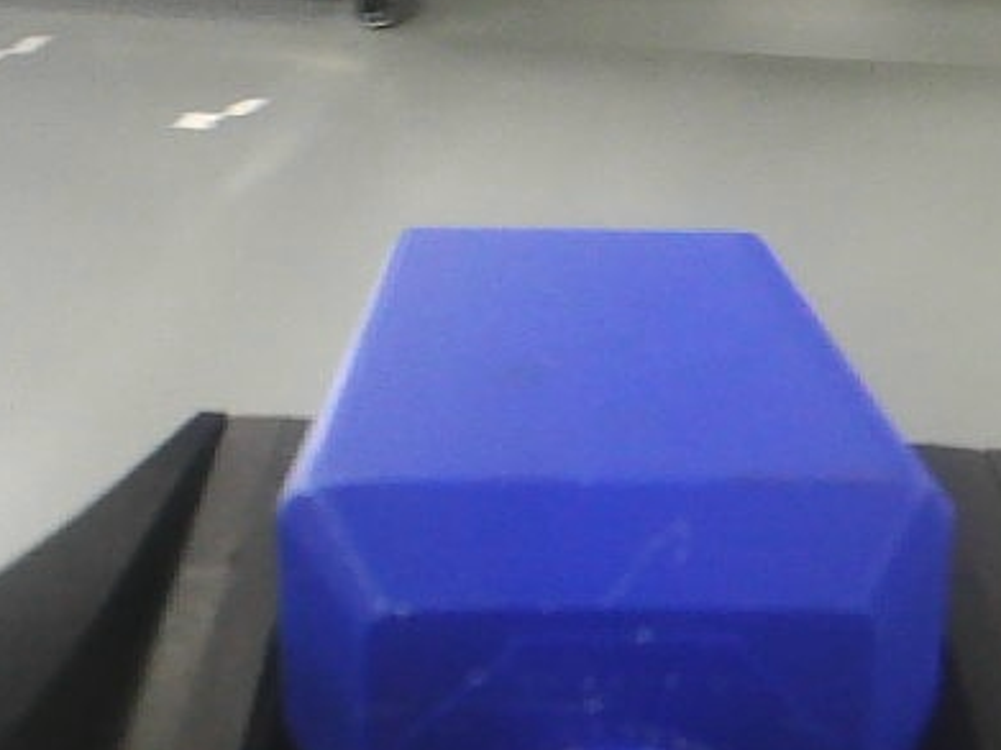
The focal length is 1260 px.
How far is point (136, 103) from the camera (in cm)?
223.6
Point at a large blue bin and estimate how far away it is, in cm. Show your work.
Position in the image: (613, 538)
Endpoints: (282, 571), (945, 581)
Size in pixels = sqrt((945 - 282)**2 + (581 - 571)**2) = 663 px
Real size ~ 4.7 cm
Depth = focal length * real size / size in pixels = 1260 * 4.7 / 663 = 8.9 cm
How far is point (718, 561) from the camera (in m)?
0.085
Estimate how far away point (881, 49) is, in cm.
218.6
